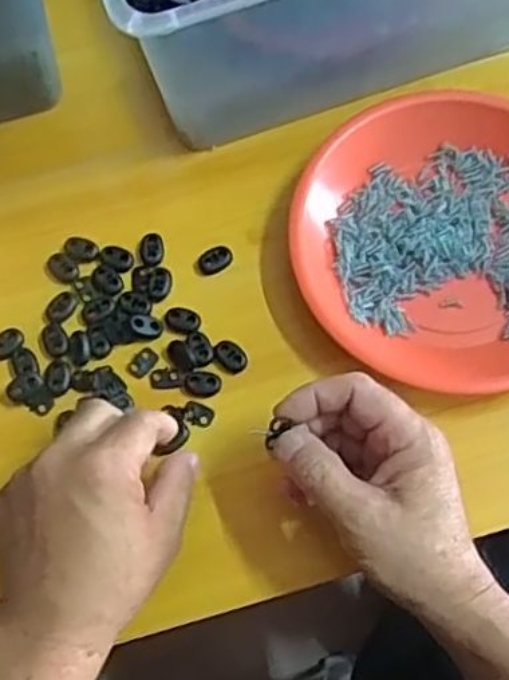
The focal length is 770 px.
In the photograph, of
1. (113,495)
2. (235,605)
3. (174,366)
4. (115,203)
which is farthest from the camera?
(115,203)

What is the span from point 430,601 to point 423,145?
0.289 metres

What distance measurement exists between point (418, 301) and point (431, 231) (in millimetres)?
45

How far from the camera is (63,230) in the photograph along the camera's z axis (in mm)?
526

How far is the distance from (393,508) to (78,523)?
0.147 metres

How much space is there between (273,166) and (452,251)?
146mm

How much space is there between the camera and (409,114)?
1.638ft

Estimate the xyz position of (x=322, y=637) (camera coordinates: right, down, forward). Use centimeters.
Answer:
(7.8, 34.5, 87.8)

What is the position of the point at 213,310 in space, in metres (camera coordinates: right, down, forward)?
(-0.025, -0.017, 0.475)

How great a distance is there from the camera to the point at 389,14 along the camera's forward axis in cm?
46.2

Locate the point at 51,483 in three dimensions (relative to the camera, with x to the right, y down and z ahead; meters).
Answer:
(-0.094, 0.067, 0.357)

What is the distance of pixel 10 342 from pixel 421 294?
0.252 m

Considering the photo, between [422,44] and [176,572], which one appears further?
[422,44]

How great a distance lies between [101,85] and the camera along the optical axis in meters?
0.564

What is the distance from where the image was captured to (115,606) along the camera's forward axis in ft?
1.139

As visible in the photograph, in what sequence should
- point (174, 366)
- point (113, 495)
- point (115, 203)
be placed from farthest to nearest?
point (115, 203), point (174, 366), point (113, 495)

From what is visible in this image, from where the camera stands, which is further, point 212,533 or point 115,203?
point 115,203

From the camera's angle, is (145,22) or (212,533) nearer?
(145,22)

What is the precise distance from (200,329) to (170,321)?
0.019m

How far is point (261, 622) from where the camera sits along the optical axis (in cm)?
89.2

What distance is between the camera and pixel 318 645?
2.884ft

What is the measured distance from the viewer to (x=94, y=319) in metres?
0.475

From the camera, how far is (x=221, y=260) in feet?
1.600
